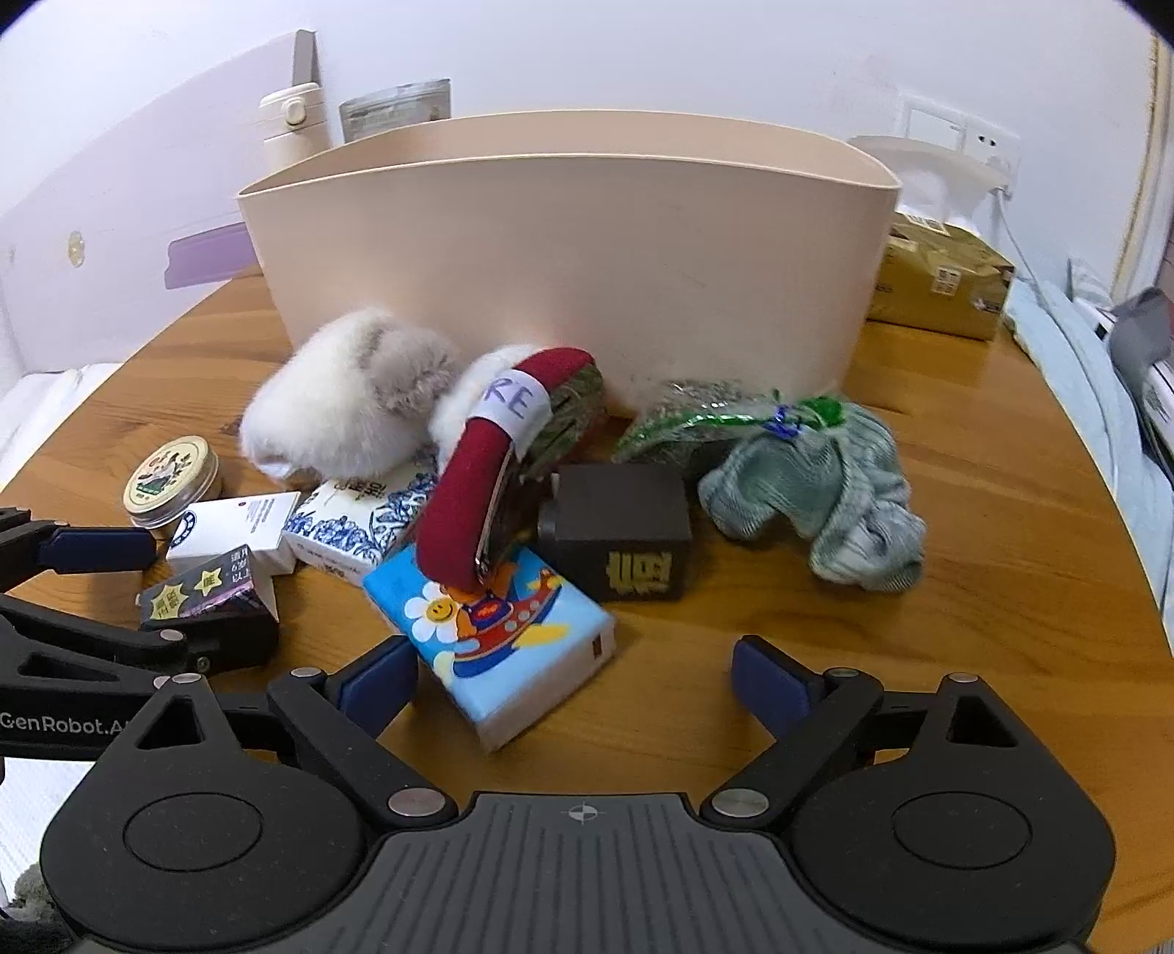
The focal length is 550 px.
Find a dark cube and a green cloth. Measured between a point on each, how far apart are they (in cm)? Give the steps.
Dark cube: pixel (613, 528), depth ≈ 15.7 cm
Green cloth: pixel (837, 481), depth ≈ 15.8 cm
Offset in the image plane ≈ 7.2 cm
Depth offset = 15.8 − 15.7 = 0.1 cm
Distance = √(offset in the image plane² + depth offset²) = √(7.2² + 0.1²) = 7.2 cm
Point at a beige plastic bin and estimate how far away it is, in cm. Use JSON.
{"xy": [662, 243], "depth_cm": 16.6}
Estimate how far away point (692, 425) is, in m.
0.167
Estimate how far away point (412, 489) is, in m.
0.184
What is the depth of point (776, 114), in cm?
49.5
